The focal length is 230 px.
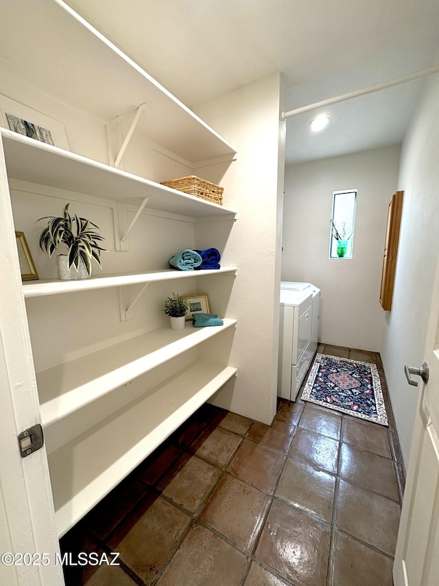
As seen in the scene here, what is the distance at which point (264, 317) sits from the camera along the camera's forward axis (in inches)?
66.5

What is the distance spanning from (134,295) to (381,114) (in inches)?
102

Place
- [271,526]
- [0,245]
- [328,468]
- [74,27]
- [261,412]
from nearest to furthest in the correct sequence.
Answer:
[0,245]
[74,27]
[271,526]
[328,468]
[261,412]

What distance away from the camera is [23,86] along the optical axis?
0.93 m

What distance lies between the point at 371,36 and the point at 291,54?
0.40 metres

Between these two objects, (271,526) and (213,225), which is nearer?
(271,526)

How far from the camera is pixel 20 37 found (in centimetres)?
76

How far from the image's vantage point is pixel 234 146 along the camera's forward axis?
5.37 feet

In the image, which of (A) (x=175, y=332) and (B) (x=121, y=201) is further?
(A) (x=175, y=332)

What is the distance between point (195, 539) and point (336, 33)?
2598mm

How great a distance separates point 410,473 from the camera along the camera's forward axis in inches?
34.2

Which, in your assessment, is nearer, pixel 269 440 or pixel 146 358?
pixel 146 358

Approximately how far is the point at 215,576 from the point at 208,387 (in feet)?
2.80

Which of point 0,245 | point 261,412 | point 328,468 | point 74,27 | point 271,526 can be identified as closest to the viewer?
point 0,245

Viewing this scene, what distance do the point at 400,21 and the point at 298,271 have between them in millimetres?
2534

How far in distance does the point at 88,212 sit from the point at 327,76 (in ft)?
5.72

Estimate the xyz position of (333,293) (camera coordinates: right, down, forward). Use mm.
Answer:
(1597, 0, 3221)

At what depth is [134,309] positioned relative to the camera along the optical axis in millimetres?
1472

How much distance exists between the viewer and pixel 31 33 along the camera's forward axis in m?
0.75

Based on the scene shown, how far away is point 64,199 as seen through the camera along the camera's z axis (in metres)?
1.08

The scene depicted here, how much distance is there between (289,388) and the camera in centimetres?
210

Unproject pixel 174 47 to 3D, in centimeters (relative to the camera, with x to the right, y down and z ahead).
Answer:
(-24, -133, 125)

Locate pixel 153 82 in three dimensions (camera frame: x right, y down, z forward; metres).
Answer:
(-0.28, -0.89, 0.97)
